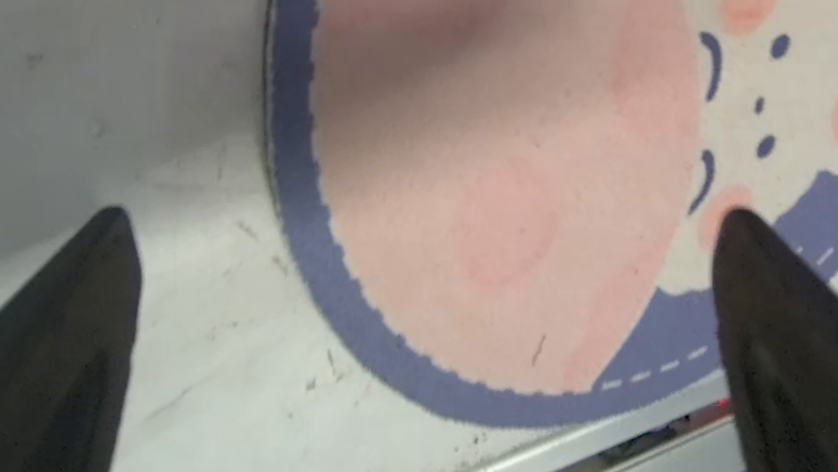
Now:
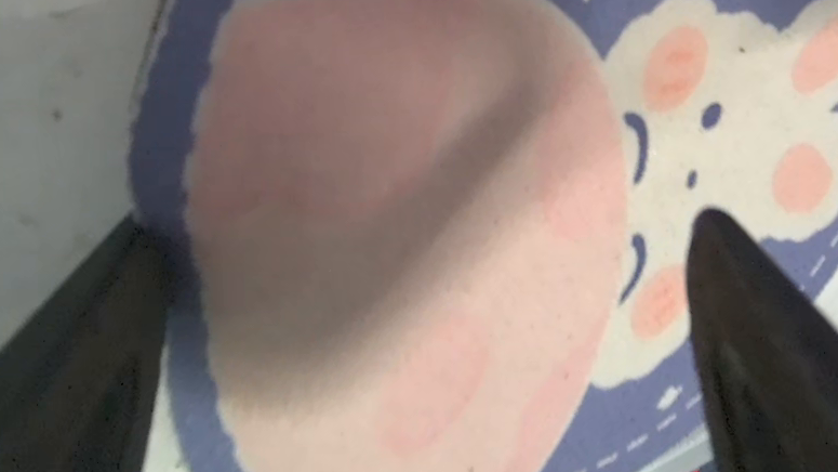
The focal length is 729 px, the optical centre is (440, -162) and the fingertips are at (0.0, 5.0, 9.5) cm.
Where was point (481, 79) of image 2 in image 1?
out of view
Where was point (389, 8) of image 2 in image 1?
out of view
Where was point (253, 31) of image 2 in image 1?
out of view
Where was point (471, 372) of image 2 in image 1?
[543, 232]
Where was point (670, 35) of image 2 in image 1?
out of view
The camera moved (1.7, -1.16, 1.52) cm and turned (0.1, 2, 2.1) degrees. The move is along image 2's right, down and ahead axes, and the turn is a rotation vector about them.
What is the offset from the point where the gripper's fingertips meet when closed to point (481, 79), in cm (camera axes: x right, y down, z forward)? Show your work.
Match in image 1: out of view, so can't triangulate
Depth by eye ~ 11.2 cm
Right of the camera ~ 0.6 cm
Down from the camera ~ 3.5 cm
From the fingertips = (right, down, depth) - fingertips = (0.6, 3.5, 11.2) - (0.0, 5.0, 9.5) = (0.6, -1.5, 1.7) cm
Would closing now pinch that exact spot? no
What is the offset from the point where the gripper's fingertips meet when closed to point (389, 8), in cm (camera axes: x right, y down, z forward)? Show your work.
Match in image 1: out of view, so can't triangulate
Depth by eye ~ 10.1 cm
Right of the camera ~ -0.7 cm
Down from the camera ~ 2.2 cm
From the fingertips = (right, down, depth) - fingertips = (-0.7, 2.2, 10.1) - (0.0, 5.0, 9.5) = (-0.7, -2.8, 0.6) cm
Would closing now pinch that exact spot? no
